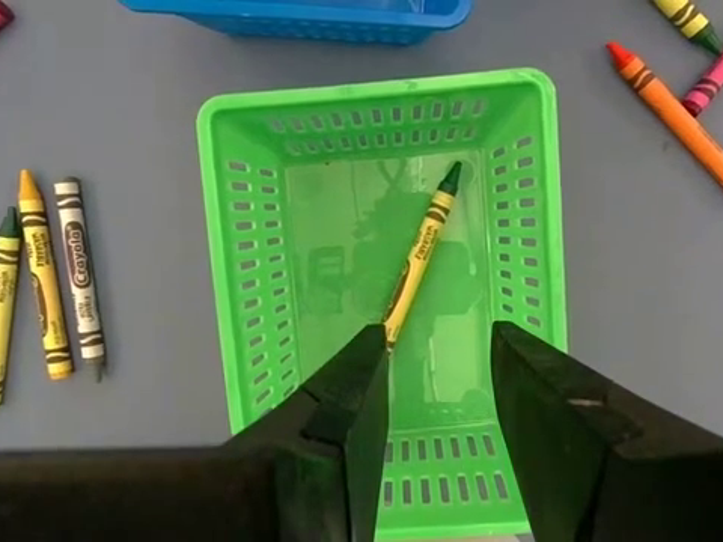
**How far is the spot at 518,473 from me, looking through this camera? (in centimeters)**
The spot at 518,473 sits about 8.7 cm away.

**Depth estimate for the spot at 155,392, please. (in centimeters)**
Roughly 22.7 cm from the viewpoint.

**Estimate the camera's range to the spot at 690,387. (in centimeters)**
Around 20.6 cm.

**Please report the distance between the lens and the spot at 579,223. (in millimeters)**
Close to 204 mm.

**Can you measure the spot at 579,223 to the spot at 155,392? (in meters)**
That's roughly 0.202 m.

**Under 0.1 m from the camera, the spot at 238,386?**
No

